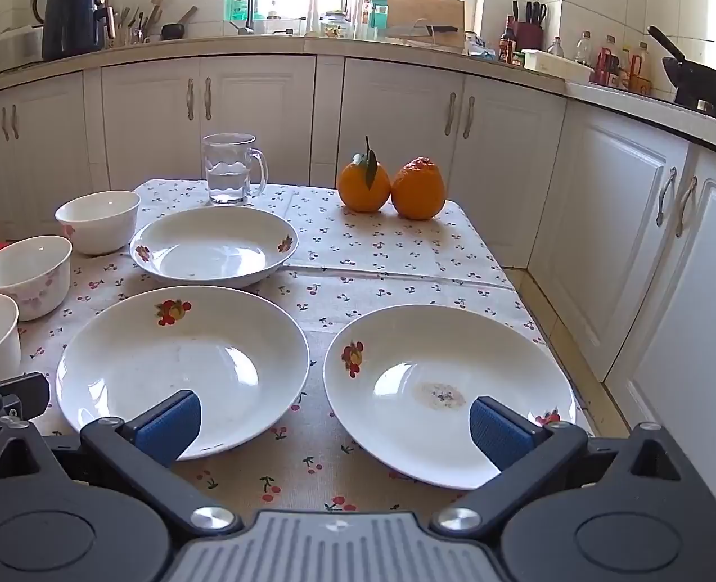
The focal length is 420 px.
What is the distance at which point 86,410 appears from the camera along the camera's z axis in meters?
0.22

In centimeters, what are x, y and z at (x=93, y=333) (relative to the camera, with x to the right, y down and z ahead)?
(-20.3, 3.2, 27.4)

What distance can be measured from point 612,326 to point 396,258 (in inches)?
31.81

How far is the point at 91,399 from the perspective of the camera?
0.779ft

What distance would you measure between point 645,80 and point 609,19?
0.29m

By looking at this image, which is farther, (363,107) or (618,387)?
(363,107)

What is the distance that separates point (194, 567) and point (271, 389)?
0.24m

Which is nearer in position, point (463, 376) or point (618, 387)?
point (463, 376)

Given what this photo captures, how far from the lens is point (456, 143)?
129.1 centimetres

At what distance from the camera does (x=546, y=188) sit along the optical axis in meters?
1.37

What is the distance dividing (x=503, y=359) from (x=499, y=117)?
1161 mm

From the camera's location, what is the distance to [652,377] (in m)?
0.80

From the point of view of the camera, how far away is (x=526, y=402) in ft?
0.96

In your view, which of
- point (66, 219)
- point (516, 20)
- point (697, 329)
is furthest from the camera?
point (516, 20)

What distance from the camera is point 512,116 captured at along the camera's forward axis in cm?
123.7

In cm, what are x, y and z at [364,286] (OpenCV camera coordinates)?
(0.7, -0.5, 43.8)

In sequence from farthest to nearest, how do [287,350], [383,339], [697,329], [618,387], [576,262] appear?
[576,262] > [618,387] > [697,329] > [383,339] > [287,350]

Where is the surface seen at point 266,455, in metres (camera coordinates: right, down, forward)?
(-0.056, 0.102, 0.241)

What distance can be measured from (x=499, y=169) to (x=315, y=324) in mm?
1187

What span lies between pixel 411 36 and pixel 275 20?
1.864 ft

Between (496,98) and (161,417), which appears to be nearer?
(161,417)

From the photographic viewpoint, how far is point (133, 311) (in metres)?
0.31

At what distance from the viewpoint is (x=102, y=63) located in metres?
1.05
